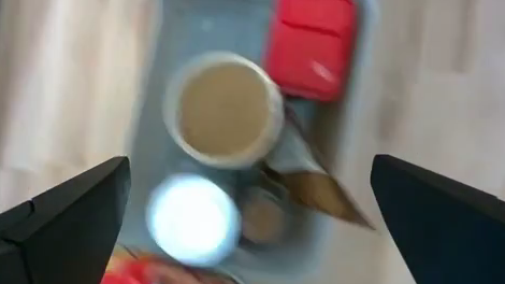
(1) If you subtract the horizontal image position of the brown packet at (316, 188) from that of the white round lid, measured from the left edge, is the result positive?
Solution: No
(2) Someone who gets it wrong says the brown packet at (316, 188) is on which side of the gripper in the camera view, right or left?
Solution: Left
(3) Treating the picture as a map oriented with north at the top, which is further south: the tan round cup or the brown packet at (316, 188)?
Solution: The brown packet
